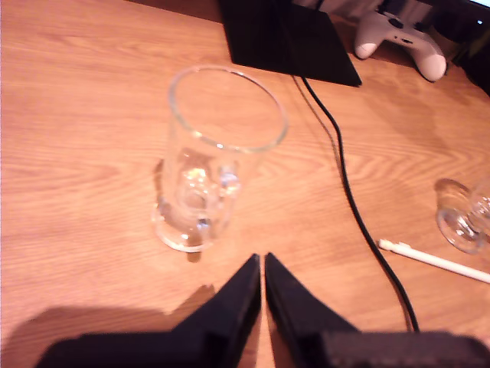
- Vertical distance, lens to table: 22.5 cm.
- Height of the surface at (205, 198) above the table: 7.2 cm.
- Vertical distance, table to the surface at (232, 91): 10.4 cm.
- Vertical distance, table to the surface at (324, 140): 0.0 cm.
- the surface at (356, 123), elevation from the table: 0.0 cm.
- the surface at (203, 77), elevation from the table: 11.1 cm.
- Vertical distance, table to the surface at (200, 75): 11.2 cm.
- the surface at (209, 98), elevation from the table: 9.7 cm.
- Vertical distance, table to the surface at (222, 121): 8.2 cm.
